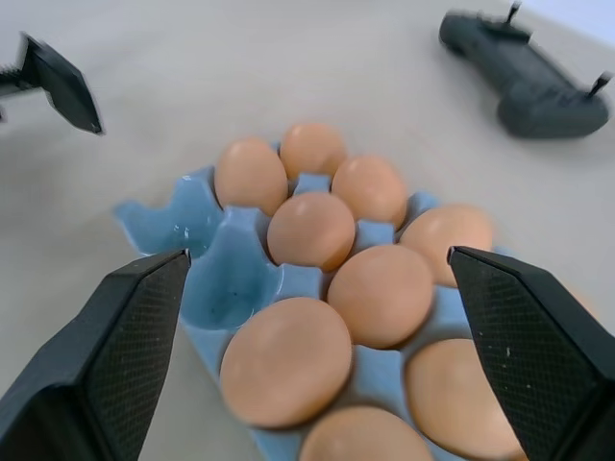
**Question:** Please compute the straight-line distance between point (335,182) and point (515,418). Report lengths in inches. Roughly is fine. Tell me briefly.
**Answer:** About 6 in.

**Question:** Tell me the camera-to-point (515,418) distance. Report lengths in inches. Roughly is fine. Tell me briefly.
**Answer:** It's 3 in away.

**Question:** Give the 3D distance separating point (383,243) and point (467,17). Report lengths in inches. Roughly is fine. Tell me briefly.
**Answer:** Looks like 16 in.

